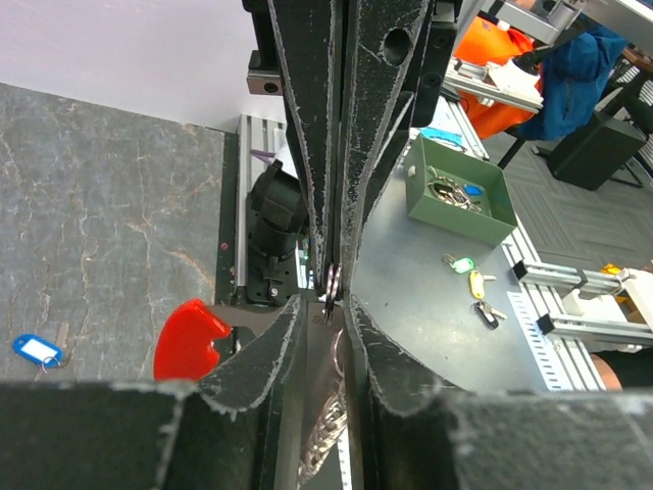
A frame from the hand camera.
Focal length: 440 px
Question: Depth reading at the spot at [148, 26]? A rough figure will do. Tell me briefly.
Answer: Approximately 0.7 metres.

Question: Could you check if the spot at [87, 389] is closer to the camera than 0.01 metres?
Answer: no

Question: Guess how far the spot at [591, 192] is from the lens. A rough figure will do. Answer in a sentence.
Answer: Its depth is about 3.0 metres.

